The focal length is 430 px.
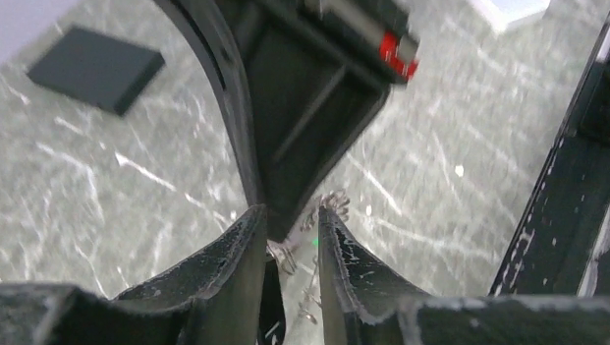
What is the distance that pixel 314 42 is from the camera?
0.150 meters

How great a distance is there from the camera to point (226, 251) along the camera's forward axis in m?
0.100

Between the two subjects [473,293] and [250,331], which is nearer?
[250,331]

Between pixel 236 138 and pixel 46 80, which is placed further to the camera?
pixel 46 80

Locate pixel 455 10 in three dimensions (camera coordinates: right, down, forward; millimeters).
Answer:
(203, -218, 562)

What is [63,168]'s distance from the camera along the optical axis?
1.665ft

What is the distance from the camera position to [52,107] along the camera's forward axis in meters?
0.559

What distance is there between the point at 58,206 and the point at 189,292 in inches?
18.92

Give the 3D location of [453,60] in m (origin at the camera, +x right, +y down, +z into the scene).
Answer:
(0.184, -0.139, 0.520)

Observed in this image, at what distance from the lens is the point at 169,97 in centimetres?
54.3

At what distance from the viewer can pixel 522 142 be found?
454 millimetres

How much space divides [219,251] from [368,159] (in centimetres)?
37.7

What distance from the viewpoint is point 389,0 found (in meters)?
0.150

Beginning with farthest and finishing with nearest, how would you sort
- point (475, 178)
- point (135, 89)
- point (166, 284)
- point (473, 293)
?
point (135, 89)
point (475, 178)
point (473, 293)
point (166, 284)

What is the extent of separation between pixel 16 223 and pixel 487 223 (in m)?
0.509

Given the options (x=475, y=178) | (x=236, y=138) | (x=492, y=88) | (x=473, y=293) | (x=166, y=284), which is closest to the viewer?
(x=166, y=284)

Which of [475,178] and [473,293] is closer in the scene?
[473,293]

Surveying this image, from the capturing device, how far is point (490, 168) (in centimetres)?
44.3

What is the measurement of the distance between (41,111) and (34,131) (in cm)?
3.2

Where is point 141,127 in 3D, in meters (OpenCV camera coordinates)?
(-0.202, -0.056, 0.525)

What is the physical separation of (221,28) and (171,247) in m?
0.348

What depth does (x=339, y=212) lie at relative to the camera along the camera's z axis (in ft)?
1.430

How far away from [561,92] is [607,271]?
0.210 m
